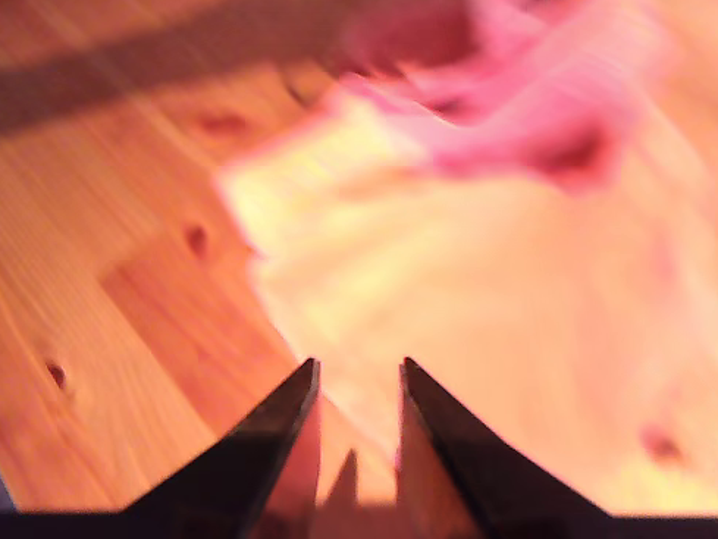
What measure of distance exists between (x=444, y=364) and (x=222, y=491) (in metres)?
0.230

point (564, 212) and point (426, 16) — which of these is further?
point (426, 16)

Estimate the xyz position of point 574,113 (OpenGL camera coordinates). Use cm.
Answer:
(11.8, 8.5, -36.3)

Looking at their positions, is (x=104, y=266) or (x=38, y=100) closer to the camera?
(x=104, y=266)

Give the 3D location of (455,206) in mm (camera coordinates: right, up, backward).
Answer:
(51, 33, -349)

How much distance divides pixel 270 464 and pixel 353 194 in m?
0.282

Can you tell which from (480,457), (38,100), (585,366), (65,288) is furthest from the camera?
(38,100)

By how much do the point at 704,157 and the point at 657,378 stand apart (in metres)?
0.122

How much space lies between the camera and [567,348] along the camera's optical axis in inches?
11.86

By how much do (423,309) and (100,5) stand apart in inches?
14.16

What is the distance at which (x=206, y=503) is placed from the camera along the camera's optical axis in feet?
0.267

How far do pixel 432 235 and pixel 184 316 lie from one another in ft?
0.441

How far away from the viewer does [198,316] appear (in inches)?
13.50

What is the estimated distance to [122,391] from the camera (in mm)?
330

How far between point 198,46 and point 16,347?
0.229 metres

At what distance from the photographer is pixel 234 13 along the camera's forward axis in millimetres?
461

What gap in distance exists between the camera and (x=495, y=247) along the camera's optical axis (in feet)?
1.091

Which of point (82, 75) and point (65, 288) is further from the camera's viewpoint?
point (82, 75)

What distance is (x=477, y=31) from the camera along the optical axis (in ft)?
1.346

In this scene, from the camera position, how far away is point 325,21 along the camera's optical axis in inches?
17.33

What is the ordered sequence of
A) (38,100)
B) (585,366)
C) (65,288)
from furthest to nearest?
(38,100)
(65,288)
(585,366)

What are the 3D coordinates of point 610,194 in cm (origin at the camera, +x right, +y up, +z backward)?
(12.6, 3.8, -33.6)

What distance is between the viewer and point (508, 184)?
35.0 cm
